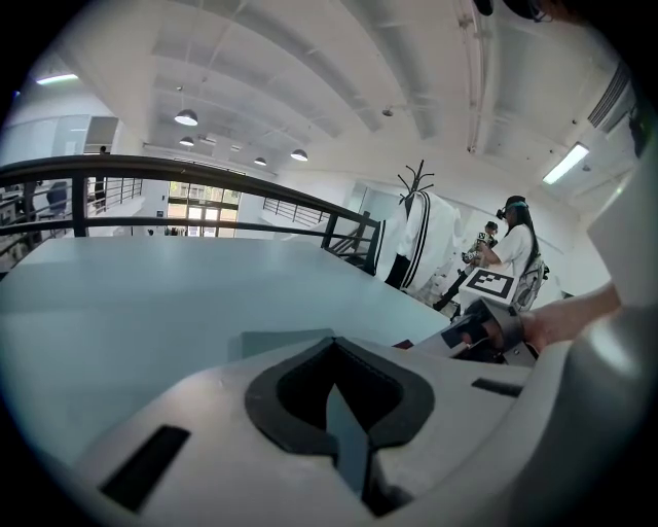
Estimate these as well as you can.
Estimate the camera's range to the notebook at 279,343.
206 millimeters
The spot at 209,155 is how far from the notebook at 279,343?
7063 millimeters
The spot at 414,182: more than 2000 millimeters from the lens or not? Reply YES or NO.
NO
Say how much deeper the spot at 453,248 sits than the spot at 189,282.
357 millimeters
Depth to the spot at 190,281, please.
261 millimeters
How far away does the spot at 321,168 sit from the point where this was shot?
4911 millimeters
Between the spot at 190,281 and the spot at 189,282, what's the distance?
4 millimeters
